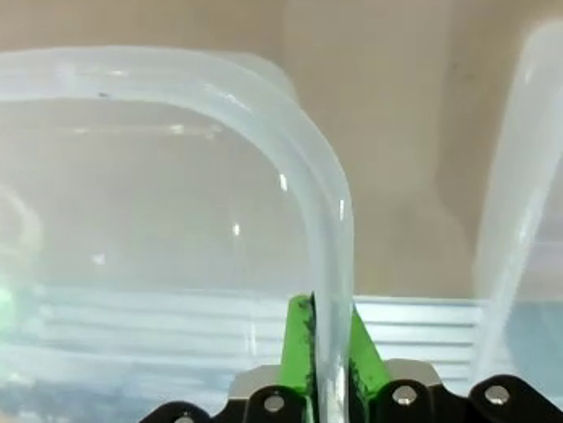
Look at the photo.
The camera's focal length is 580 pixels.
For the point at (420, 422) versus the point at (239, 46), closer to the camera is the point at (420, 422).
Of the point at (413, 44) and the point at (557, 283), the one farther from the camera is the point at (557, 283).
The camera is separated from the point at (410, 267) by 34.5cm.
